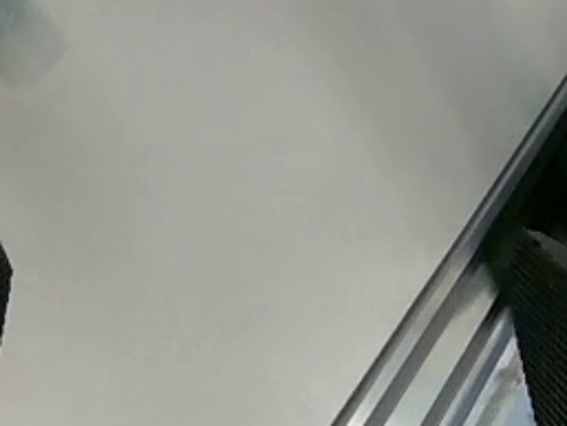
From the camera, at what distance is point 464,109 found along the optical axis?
458mm

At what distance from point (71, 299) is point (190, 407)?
66 millimetres

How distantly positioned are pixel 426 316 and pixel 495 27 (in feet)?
0.568

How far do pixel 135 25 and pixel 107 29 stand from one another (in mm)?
13

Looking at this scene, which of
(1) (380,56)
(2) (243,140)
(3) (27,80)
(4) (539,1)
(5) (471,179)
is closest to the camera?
(3) (27,80)

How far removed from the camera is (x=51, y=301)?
11.43 inches

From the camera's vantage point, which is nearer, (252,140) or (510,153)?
(252,140)

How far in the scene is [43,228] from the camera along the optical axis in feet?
0.949

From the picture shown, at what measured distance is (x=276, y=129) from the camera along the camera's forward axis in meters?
0.365

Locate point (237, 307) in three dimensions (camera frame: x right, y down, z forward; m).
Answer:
(-0.019, 0.037, 0.346)

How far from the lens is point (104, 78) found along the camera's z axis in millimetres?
308

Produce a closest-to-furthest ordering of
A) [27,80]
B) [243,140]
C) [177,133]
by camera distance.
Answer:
[27,80] → [177,133] → [243,140]

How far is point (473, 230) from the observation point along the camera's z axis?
0.458 m

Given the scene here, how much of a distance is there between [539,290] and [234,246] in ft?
0.720

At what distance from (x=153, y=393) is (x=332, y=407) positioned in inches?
3.70

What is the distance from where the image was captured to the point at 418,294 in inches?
16.72

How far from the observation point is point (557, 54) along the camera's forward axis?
531mm

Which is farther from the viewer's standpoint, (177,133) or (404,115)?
(404,115)

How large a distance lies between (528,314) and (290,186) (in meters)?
0.231

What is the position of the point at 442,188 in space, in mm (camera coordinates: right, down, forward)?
(80, -13, 442)

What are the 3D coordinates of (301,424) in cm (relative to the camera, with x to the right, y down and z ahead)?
(0.7, 8.7, 36.7)

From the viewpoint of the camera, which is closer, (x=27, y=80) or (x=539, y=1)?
(x=27, y=80)

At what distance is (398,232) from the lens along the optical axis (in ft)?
1.365
